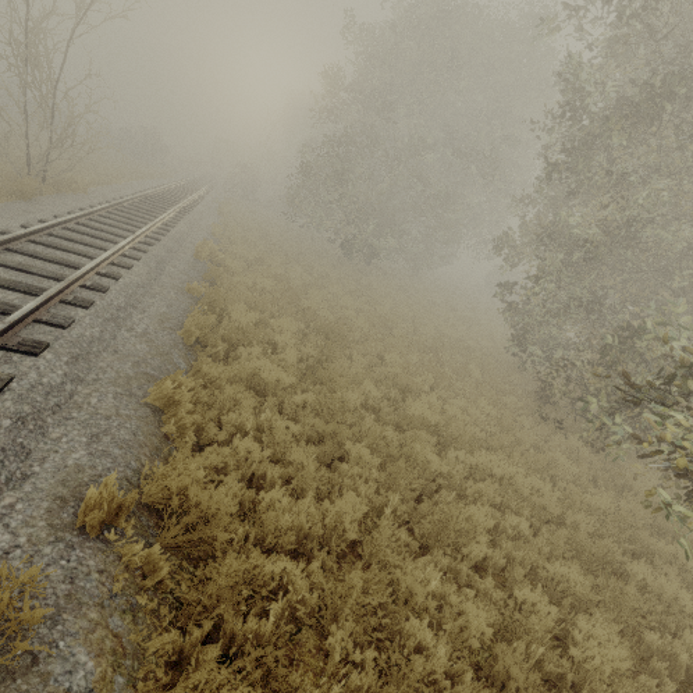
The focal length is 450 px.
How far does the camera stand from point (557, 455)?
9247mm

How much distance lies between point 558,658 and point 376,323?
35.9 ft

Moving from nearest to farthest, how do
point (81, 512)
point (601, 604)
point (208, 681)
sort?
point (208, 681), point (81, 512), point (601, 604)

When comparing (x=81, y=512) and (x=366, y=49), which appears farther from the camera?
(x=366, y=49)

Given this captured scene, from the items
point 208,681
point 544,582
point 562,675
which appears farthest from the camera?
point 544,582

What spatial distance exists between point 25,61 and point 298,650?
59.8 ft

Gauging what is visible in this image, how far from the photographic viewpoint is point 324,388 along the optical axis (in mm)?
8330

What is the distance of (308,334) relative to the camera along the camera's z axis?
12086mm

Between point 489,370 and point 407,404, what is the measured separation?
612 centimetres

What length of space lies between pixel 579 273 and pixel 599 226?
9.94ft

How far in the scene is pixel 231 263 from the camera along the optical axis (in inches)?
571

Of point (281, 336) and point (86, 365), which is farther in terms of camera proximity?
point (281, 336)

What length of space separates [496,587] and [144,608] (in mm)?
3912

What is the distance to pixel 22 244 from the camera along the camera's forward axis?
9246 millimetres

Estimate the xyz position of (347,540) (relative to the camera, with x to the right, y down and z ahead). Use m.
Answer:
(0.02, 2.36, 5.33)

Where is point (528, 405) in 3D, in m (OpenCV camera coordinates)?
(5.27, 1.73, 12.79)

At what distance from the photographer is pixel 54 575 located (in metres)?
3.27

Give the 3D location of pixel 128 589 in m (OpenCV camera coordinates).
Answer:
(-1.77, 1.98, 3.59)

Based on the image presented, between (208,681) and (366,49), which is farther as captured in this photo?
(366,49)

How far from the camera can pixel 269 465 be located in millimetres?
5893

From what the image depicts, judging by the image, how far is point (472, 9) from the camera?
798 inches

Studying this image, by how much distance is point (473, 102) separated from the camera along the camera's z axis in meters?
24.2
